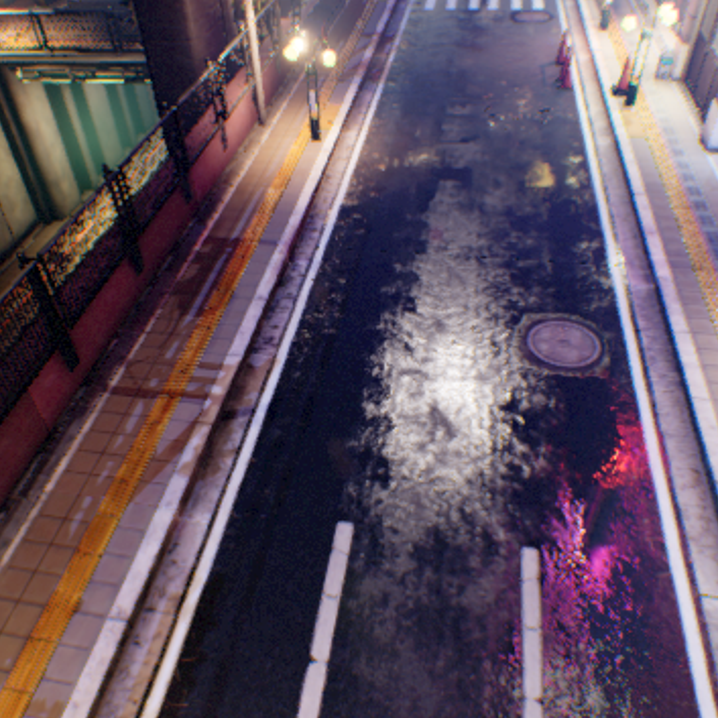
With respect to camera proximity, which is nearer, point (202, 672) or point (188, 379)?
point (202, 672)

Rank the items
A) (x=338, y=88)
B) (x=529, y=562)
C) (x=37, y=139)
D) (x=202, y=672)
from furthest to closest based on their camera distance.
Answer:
1. (x=37, y=139)
2. (x=338, y=88)
3. (x=529, y=562)
4. (x=202, y=672)

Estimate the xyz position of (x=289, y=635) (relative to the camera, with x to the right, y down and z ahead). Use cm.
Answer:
(-74, 289, 676)

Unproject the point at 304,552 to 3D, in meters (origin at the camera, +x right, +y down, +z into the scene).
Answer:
(-0.65, 2.23, 7.47)

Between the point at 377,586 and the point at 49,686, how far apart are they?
11.2 ft

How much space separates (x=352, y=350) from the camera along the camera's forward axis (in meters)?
10.0

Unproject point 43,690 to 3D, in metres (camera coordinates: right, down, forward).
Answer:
(-3.07, 3.22, 6.16)

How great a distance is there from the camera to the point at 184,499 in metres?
7.90

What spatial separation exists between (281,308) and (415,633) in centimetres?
580

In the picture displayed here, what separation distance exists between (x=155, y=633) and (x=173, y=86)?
14.1 metres

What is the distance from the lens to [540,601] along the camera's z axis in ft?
23.0

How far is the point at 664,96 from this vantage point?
1628cm

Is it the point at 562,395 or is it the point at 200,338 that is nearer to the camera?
the point at 562,395

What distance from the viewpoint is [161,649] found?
262 inches

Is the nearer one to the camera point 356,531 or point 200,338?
point 356,531

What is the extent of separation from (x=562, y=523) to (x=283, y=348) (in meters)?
4.75

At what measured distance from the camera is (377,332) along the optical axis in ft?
33.8

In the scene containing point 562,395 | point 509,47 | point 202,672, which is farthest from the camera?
point 509,47

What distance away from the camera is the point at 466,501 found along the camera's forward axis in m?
7.96

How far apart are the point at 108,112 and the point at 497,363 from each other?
2369 cm

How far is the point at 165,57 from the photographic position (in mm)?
16022

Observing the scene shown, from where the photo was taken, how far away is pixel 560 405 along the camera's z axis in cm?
909

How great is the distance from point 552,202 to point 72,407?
9.67 meters
